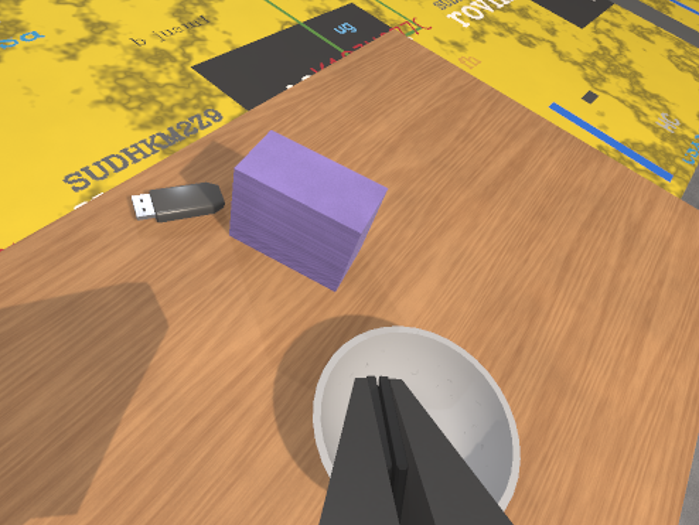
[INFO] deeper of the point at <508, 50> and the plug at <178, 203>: the point at <508, 50>
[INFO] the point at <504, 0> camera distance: 50 cm
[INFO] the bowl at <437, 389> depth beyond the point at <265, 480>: 4 cm
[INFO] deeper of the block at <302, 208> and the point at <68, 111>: the point at <68, 111>
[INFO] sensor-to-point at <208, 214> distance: 24 cm
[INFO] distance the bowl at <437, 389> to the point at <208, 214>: 14 cm
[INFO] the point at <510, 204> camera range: 31 cm
